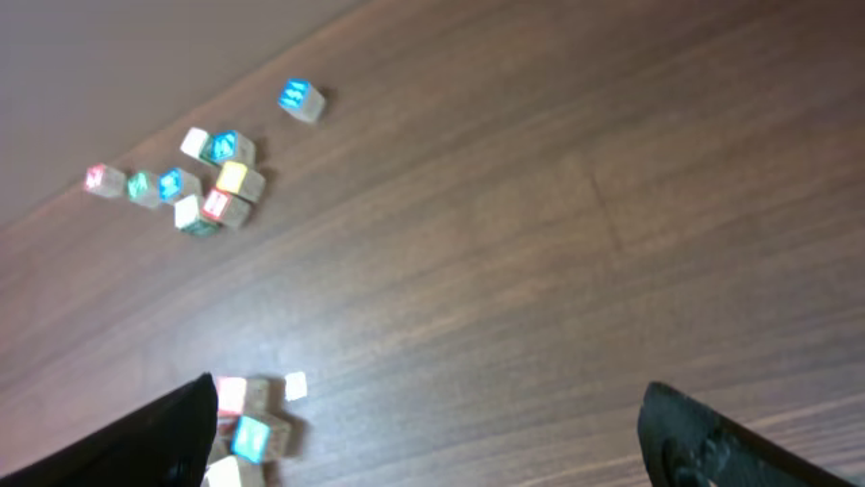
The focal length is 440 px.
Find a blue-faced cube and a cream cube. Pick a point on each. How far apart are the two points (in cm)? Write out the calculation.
Blue-faced cube: at (302, 100), depth ≈ 44.6 cm
Cream cube: at (238, 181), depth ≈ 44.3 cm
Difference across the image ≈ 10.5 cm
Depth difference = 44.6 - 44.3 = 0.3 cm
Straight-line distance = sqrt(difference across the image^2 + depth difference^2) = sqrt(10.5^2 + 0.3^2) = 10.5 cm
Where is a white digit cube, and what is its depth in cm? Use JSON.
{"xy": [106, 177], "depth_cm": 54.3}
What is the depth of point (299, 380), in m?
0.384
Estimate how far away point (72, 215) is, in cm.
58.8
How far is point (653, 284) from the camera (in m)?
0.303
